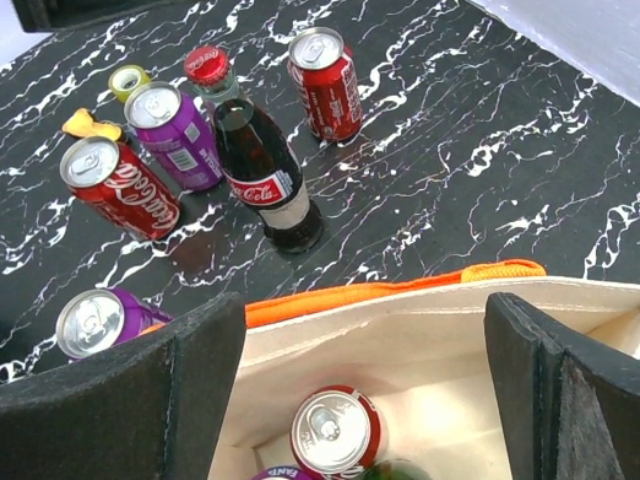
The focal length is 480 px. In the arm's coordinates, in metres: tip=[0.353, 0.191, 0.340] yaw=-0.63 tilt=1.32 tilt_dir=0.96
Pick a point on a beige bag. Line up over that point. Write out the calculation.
Beige bag: at (435, 413)
Where the gripper would land: (402, 414)
Gap right in the image ≈ 0.030 m
Gap up in the image ≈ 0.001 m
Image right, in the arm's axes = (cos(yaw), sin(yaw)) = (cos(-0.63), sin(-0.63)) = (0.808, -0.589)
Image up, in the arm's axes = (-sin(yaw), cos(yaw)) = (0.589, 0.808)
Move = gap right × image right + gap up × image up = 0.030 × (0.808, -0.589) + 0.001 × (0.589, 0.808) = (0.025, -0.017) m
Goal = tip + move = (0.353, 0.191) + (0.025, -0.017) = (0.378, 0.174) m
Length of the move = √(0.025² + (-0.017)²) = 0.030 m
Lined up already (within 0.02 m)? 0.030 ≥ 0.02, so no
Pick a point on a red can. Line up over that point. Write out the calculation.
Red can: at (103, 173)
Where the gripper would land: (402, 414)
Gap right in the image ≈ -0.257 m
Gap up in the image ≈ 0.193 m
Image right, in the arm's axes = (cos(yaw), sin(yaw)) = (cos(-0.63), sin(-0.63)) = (0.808, -0.589)
Image up, in the arm's axes = (-sin(yaw), cos(yaw)) = (0.589, 0.808)
Move = gap right × image right + gap up × image up = -0.257 × (0.808, -0.589) + 0.193 × (0.589, 0.808) = (-0.094, 0.307) m
Goal = tip + move = (0.353, 0.191) + (-0.094, 0.307) = (0.259, 0.498) m
Length of the move = √((-0.094)² + 0.307²) = 0.321 m
Lined up already (within 0.02 m)? 0.321 ≥ 0.02, so no
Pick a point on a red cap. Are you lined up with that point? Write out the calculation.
Red cap: at (207, 64)
Where the gripper would land: (402, 414)
Gap right in the image ≈ -0.107 m
Gap up in the image ≈ 0.178 m
Image right, in the arm's axes = (cos(yaw), sin(yaw)) = (cos(-0.63), sin(-0.63)) = (0.808, -0.589)
Image up, in the arm's axes = (-sin(yaw), cos(yaw)) = (0.589, 0.808)
Move = gap right × image right + gap up × image up = -0.107 × (0.808, -0.589) + 0.178 × (0.589, 0.808) = (0.018, 0.207) m
Goal = tip + move = (0.353, 0.191) + (0.018, 0.207) = (0.371, 0.398) m
Length of the move = √(0.018² + 0.207²) = 0.208 m
Lined up (within 0.02 m)? 0.208 ≥ 0.02, so no
